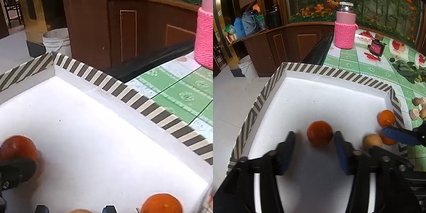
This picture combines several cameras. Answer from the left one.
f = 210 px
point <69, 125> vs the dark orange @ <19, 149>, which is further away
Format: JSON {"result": "point <69, 125>"}
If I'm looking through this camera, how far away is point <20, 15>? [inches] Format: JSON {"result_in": 150.2}
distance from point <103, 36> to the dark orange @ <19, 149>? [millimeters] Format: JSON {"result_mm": 1336}
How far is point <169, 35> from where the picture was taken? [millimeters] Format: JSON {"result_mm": 1224}
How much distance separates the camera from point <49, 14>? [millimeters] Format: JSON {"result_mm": 1794}
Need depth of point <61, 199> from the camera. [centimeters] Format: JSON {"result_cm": 14.3}
